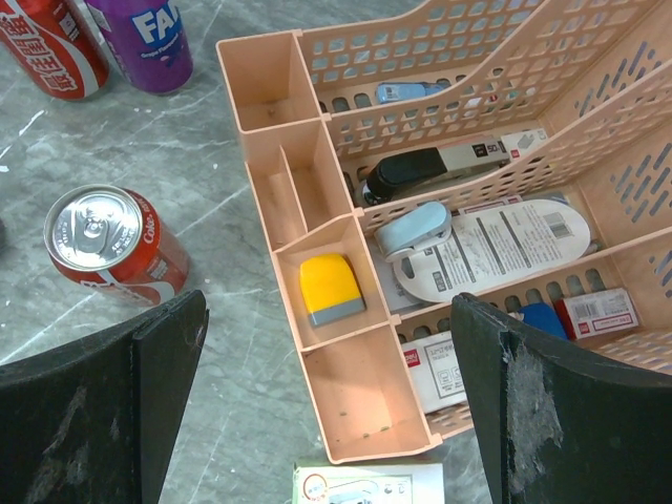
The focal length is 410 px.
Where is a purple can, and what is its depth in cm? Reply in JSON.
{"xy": [143, 30], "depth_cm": 31.6}
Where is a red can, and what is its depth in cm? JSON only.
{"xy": [108, 240], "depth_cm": 23.9}
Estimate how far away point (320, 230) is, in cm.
30.7
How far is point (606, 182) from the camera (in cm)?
38.5
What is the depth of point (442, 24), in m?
0.374
